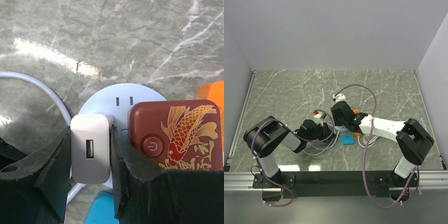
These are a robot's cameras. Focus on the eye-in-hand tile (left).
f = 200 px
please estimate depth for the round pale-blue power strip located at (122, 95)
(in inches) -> 7.3 in
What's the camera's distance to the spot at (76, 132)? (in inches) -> 5.4 in
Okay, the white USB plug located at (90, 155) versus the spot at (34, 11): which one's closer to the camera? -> the white USB plug located at (90, 155)
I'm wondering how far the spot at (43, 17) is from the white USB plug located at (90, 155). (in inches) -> 6.1 in
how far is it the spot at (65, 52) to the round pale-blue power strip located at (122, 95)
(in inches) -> 3.0 in
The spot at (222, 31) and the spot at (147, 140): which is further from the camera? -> the spot at (222, 31)
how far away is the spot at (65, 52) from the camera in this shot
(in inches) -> 8.1 in
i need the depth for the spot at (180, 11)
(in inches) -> 8.1 in
